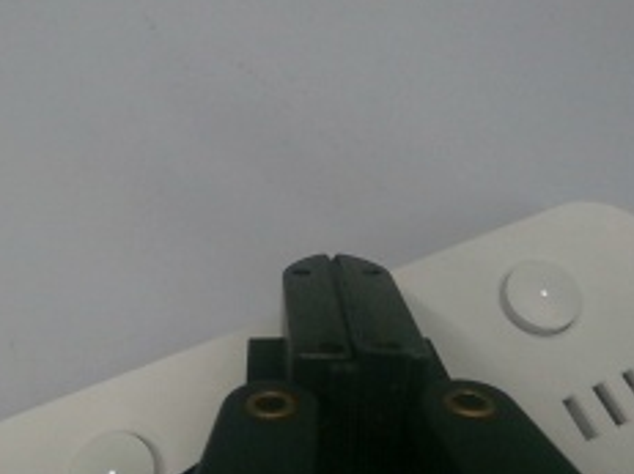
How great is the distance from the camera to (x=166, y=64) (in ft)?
0.603

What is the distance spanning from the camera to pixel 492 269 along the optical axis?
0.406 ft

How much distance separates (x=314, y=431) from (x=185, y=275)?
90 mm

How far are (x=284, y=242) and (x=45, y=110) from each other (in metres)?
0.082

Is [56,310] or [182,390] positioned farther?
[56,310]

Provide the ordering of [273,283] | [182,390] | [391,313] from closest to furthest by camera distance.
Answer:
1. [391,313]
2. [182,390]
3. [273,283]

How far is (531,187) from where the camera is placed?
0.171m

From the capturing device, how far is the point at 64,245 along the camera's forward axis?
150 millimetres

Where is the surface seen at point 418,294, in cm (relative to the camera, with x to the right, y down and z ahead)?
(2.0, 1.2, 12.0)

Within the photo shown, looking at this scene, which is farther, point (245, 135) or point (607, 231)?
point (245, 135)

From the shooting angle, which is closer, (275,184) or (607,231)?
(607,231)

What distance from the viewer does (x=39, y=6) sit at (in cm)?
19.3

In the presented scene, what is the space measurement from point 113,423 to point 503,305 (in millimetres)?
77

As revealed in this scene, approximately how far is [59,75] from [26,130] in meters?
0.022

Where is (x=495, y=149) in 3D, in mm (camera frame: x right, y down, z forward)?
(51, -25, 177)

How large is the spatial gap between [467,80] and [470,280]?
3.52 inches

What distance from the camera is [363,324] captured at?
82 millimetres

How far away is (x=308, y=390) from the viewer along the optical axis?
0.075 meters

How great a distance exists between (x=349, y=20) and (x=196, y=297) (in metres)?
0.108

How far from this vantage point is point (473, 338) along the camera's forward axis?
4.56 inches

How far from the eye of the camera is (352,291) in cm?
9.1

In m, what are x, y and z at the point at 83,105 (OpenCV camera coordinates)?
(-0.069, -0.039, 0.173)

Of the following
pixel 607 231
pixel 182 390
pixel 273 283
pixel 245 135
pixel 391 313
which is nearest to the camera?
pixel 391 313
